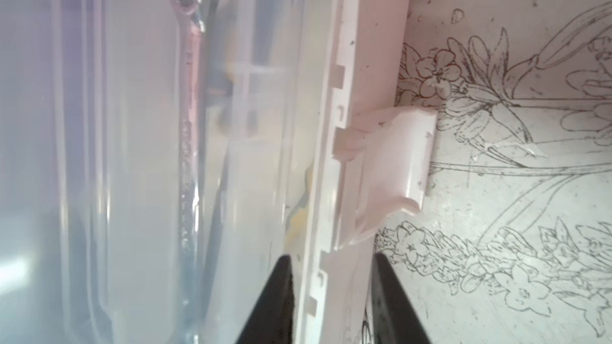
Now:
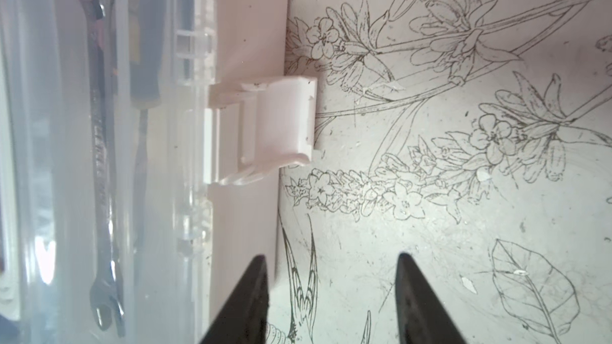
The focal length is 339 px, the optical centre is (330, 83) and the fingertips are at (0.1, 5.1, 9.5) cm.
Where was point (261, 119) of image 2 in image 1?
[376, 161]
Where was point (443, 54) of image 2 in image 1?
out of view
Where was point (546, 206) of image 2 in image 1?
out of view
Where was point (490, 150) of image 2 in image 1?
out of view
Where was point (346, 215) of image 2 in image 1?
[440, 283]
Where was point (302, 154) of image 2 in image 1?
[412, 201]
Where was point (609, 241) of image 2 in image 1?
out of view
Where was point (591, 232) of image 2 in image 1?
out of view
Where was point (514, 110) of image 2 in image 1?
out of view
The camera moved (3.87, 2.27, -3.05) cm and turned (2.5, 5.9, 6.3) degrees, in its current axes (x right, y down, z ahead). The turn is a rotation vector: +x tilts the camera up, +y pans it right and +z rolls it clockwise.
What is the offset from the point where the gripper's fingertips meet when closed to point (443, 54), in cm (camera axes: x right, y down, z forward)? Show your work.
Match in image 1: out of view, so can't triangulate
Estimated depth ≈ 16.9 cm
Right of the camera = (x - centre x) × depth / focal length = (443 - 330) × 16.9 / 339 = 5.6 cm
Down from the camera = (y - centre y) × depth / focal length = (54 - 83) × 16.9 / 339 = -1.4 cm
From the fingertips = (right, down, depth) - fingertips = (5.6, -1.4, 16.9) - (0.1, 5.1, 9.5) = (5.5, -6.5, 7.4) cm
If I closed now, would that point be between the fingertips? no
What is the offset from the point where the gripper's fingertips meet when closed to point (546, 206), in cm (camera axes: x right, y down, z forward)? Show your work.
Match in image 1: out of view, so can't triangulate
Estimated depth ≈ 15.6 cm
Right of the camera ≈ 10.0 cm
Down from the camera ≈ 5.3 cm
From the fingertips = (right, down, depth) - fingertips = (10.0, 5.3, 15.6) - (0.1, 5.1, 9.5) = (9.9, 0.2, 6.1) cm
If I closed now, would that point be between the fingertips? no
